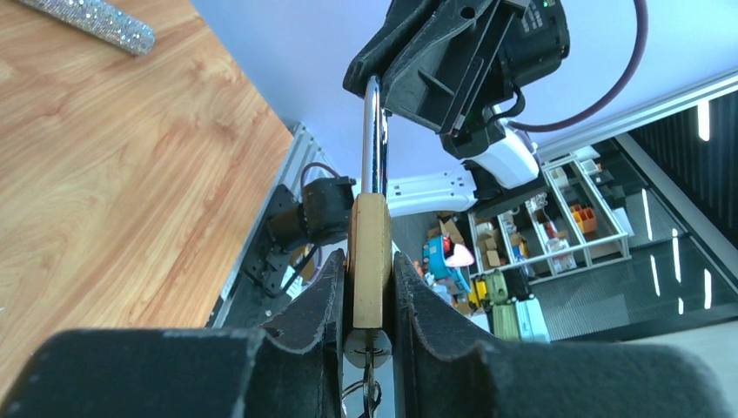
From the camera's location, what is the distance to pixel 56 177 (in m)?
0.341

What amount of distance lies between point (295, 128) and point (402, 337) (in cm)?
77.2

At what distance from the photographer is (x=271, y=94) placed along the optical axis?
778mm

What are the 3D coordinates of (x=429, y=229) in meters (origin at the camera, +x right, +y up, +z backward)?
(0.650, -0.205, -4.568)

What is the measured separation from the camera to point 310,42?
0.704 m

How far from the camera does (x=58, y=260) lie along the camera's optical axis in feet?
1.049

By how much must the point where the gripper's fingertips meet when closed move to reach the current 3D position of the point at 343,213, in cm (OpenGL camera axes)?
(-4.3, 1.6, -37.2)

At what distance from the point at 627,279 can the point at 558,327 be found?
2.967 ft

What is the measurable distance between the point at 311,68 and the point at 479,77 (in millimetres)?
576

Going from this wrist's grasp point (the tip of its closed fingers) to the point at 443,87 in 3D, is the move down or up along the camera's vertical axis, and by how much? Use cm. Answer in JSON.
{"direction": "up", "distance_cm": 8.8}

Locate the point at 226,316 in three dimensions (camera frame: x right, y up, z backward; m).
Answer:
(-0.182, -0.127, -0.458)

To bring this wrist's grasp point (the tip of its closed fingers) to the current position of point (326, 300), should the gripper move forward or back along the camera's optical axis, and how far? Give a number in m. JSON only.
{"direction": "back", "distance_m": 0.056}

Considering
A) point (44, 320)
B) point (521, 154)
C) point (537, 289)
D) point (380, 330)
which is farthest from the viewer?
point (537, 289)

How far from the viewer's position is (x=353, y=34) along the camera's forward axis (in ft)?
2.268

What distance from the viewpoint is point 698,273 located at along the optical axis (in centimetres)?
375.5

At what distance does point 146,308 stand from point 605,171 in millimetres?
5259

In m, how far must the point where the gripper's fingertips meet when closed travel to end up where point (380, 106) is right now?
0.064

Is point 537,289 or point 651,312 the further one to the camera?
point 537,289

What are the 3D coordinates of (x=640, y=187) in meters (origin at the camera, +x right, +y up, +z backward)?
(3.101, 0.292, -4.370)

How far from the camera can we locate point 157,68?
497 mm

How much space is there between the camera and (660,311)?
369.5 cm

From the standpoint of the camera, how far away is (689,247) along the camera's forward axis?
12.910 feet

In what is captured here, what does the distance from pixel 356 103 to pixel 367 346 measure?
72.2 centimetres

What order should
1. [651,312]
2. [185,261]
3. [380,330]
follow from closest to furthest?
1. [380,330]
2. [185,261]
3. [651,312]

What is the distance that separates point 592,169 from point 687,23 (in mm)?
4548

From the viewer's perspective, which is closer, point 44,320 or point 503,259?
point 44,320

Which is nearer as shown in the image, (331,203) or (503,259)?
(331,203)
